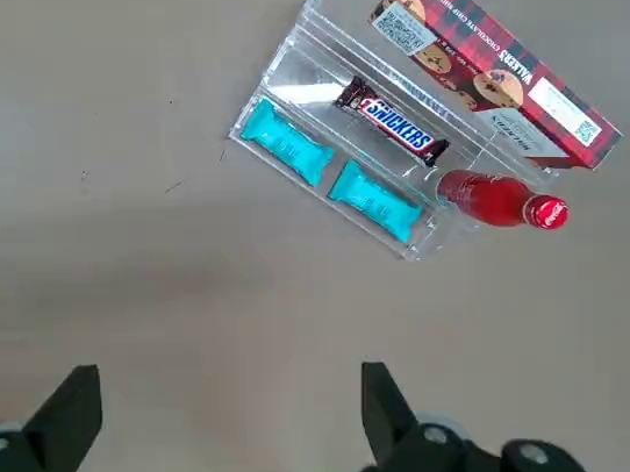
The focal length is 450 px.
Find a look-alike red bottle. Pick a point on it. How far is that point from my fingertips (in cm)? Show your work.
Where the fingertips would meet: pixel (234, 365), depth: about 15.6 cm
Look-alike red bottle: pixel (502, 205), depth: about 42.0 cm
Ahead = object depth - fingertip depth = 42.0 - 15.6 = 26.4 cm
Right of the fingertips: about 23.7 cm
Down from the fingertips: about -5.7 cm
Distance = sqrt(ahead^2 + right^2 + down^2) = sqrt(26.4^2 + 23.7^2 + (-5.7)^2) = 35.9 cm
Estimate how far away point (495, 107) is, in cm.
41.2
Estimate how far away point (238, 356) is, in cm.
66.4
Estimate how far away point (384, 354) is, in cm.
66.6
